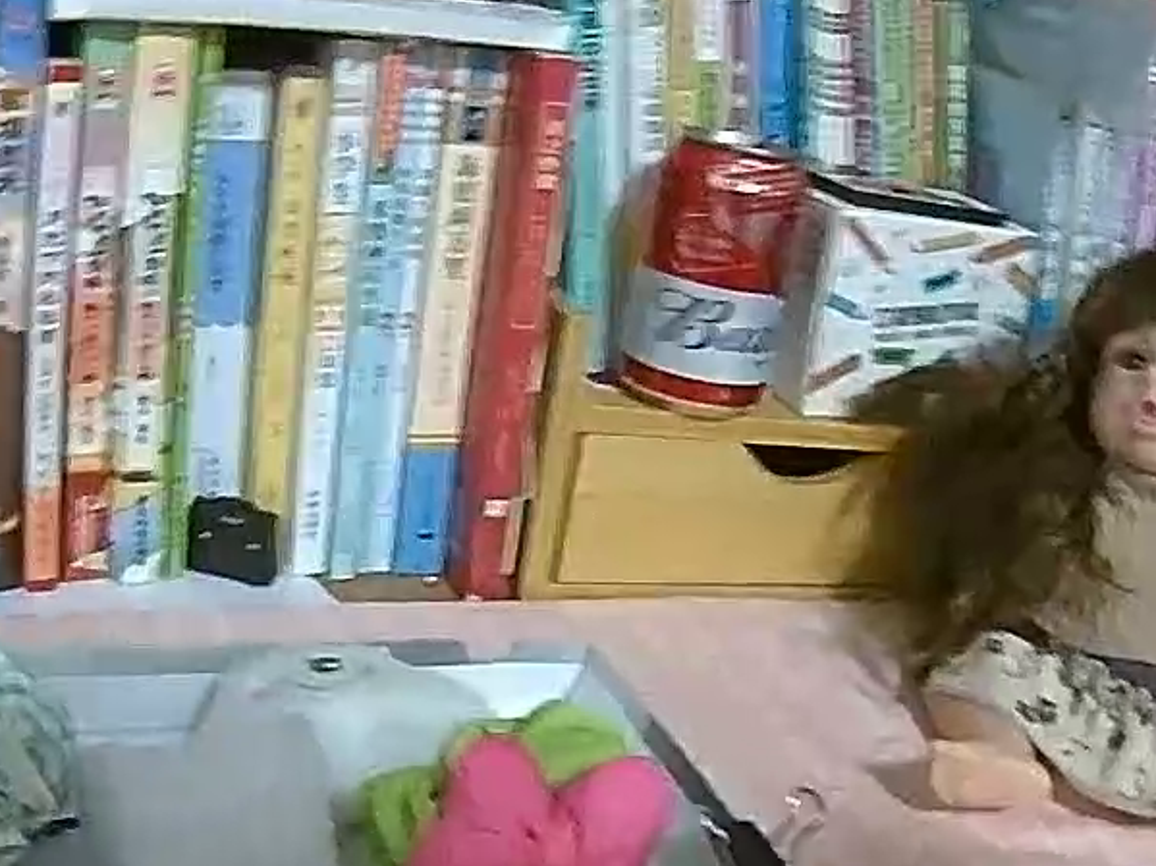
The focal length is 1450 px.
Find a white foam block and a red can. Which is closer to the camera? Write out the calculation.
White foam block: at (249, 814), depth ≈ 34.7 cm
Red can: at (713, 272), depth ≈ 57.6 cm
Comparison: 34.7 < 57.6
Answer: white foam block
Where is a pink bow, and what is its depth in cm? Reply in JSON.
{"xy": [541, 828], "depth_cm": 36.3}
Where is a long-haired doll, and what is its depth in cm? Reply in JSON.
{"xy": [1143, 564], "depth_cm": 53.9}
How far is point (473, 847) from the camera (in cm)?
35.8
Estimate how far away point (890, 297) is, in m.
0.627
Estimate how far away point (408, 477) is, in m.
0.621
